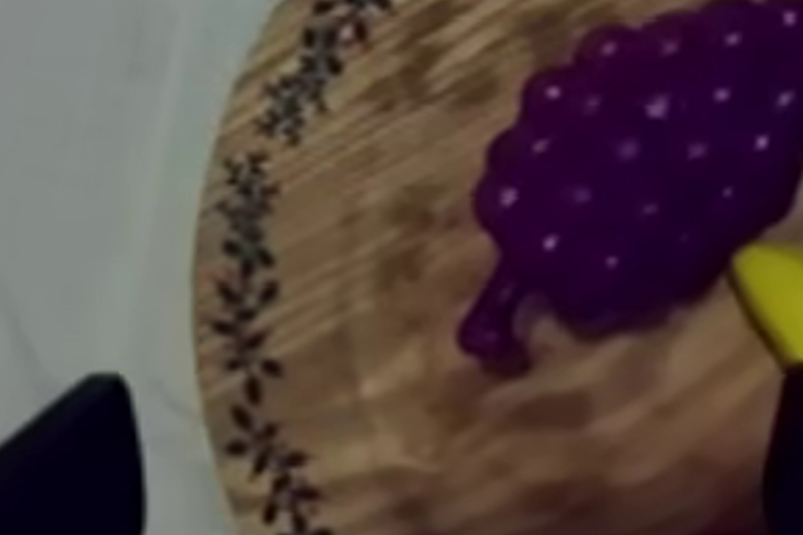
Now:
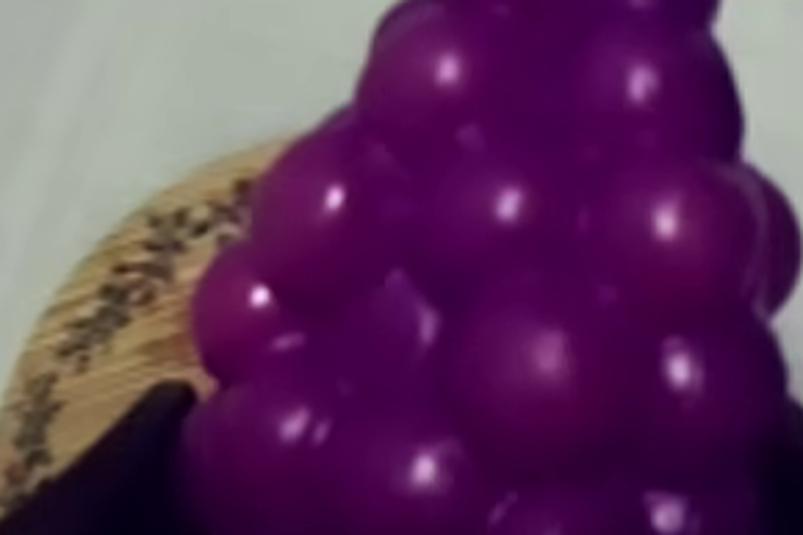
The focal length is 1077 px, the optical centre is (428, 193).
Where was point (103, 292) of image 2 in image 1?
[307, 39]
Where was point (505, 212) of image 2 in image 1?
moved
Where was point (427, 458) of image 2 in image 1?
moved
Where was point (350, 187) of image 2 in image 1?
moved
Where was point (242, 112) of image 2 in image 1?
out of view
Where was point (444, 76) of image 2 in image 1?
moved
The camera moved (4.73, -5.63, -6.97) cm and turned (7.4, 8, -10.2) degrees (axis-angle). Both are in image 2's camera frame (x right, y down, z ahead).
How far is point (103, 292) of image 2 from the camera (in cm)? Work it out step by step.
Match in image 1: (307, 39)
Lens distortion: too large to triangulate
Depth by eye ~ 41.7 cm
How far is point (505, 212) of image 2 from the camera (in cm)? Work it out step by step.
Match in image 1: it moved, so can't triangulate
Depth by eye ~ 10.4 cm
